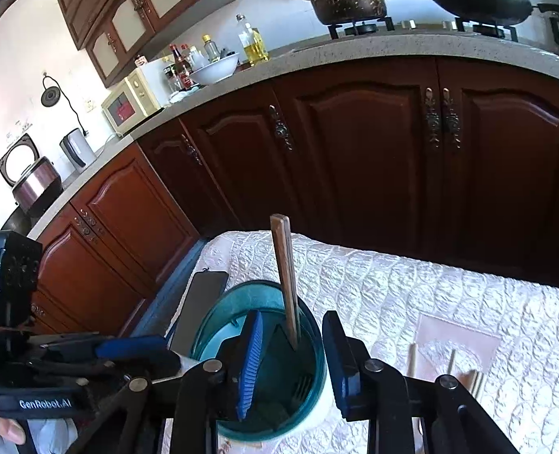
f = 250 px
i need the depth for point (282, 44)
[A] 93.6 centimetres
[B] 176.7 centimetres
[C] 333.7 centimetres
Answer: A
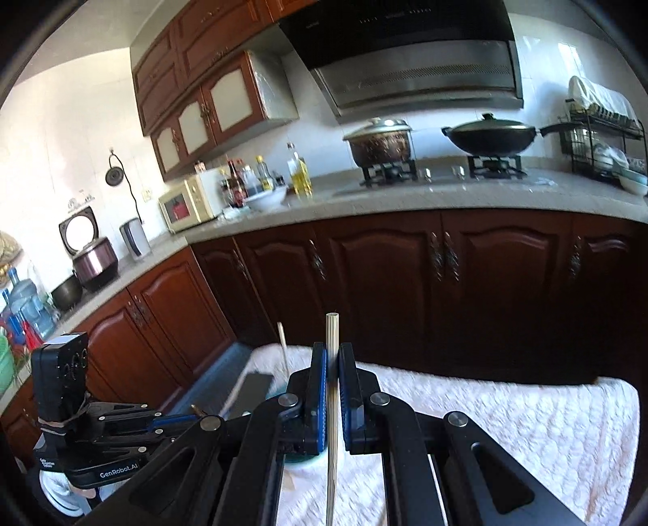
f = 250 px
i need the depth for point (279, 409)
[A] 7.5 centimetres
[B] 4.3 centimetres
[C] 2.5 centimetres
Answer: A
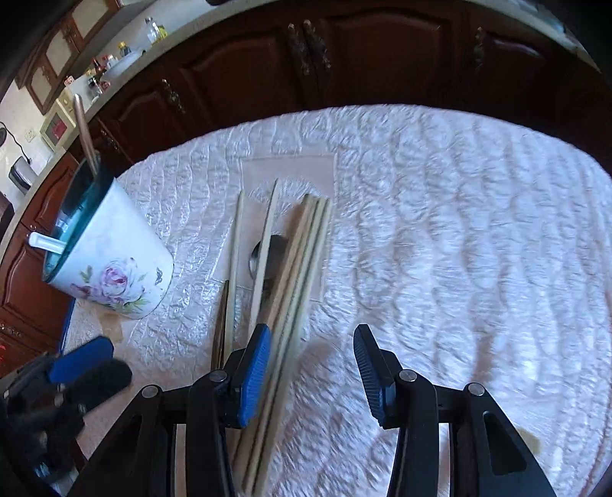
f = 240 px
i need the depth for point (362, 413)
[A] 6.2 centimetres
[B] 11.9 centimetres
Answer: B
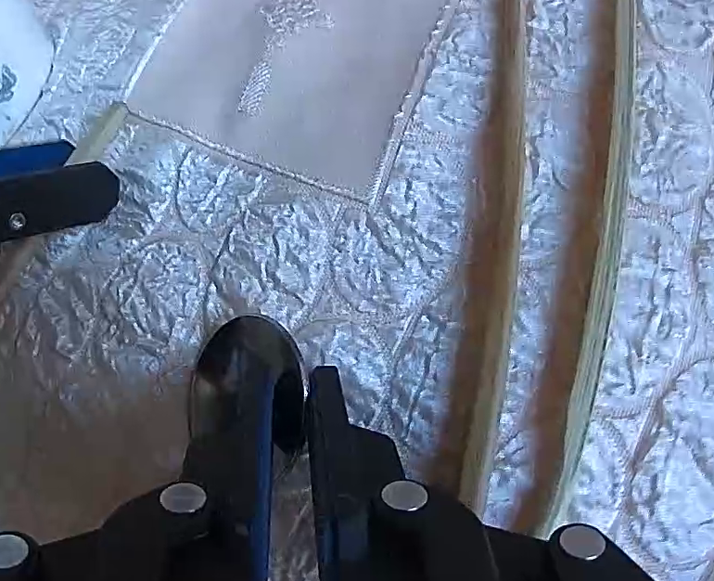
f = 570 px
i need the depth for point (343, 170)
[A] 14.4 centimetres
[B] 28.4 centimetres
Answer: A
